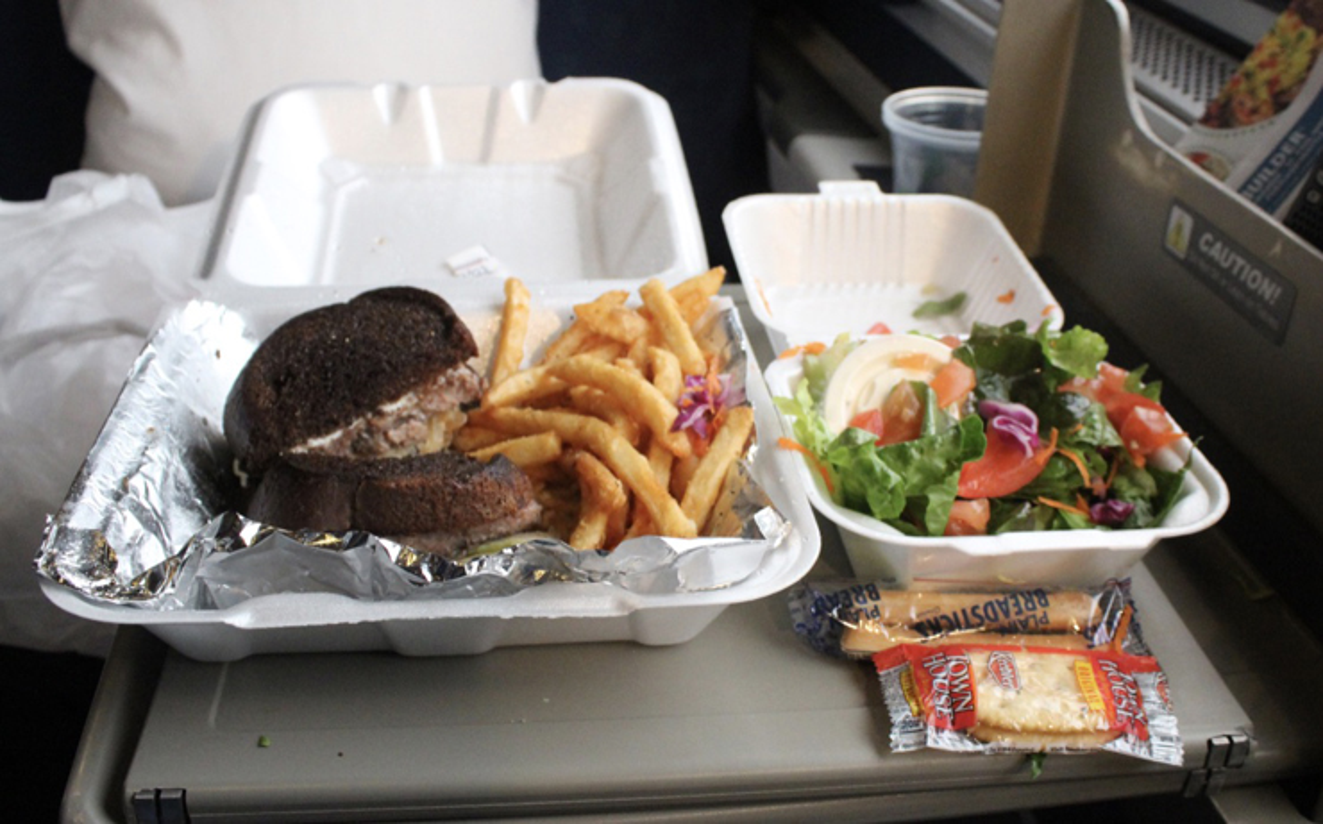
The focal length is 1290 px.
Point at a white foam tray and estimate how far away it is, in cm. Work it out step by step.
Position in the image: (497, 612)
Edge pixels: (47, 596), (803, 494)
Span in pixels = sqrt((803 - 47)^2 + (596 - 494)^2) = 763 px
Physical span ≈ 22.8 cm
Depth = focal length * physical span / span in pixels = 1290 * 22.8 / 763 = 38.5 cm
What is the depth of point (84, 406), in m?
0.547
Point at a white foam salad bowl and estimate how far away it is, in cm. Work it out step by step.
Position in the image: (1005, 549)
Edge pixels: (816, 510), (1213, 524)
Span in pixels = sqrt((1213 - 816)^2 + (524 - 510)^2) = 397 px
Physical span ≈ 12.4 cm
Depth = focal length * physical span / span in pixels = 1290 * 12.4 / 397 = 40.3 cm
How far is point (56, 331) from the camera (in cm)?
58.0
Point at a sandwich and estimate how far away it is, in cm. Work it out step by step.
Position in the image: (370, 426)
Edge pixels: (252, 354), (535, 526)
Span in pixels = sqrt((535 - 252)^2 + (526 - 354)^2) = 331 px
Physical span ≈ 11.0 cm
Depth = focal length * physical span / span in pixels = 1290 * 11.0 / 331 = 42.9 cm
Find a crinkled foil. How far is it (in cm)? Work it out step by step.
Position in the image: (235, 558)
Edge pixels: (74, 488), (782, 542)
Span in pixels = sqrt((782 - 74)^2 + (542 - 488)^2) = 710 px
Physical span ≈ 20.7 cm
Depth = focal length * physical span / span in pixels = 1290 * 20.7 / 710 = 37.6 cm
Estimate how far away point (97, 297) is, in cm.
59.8
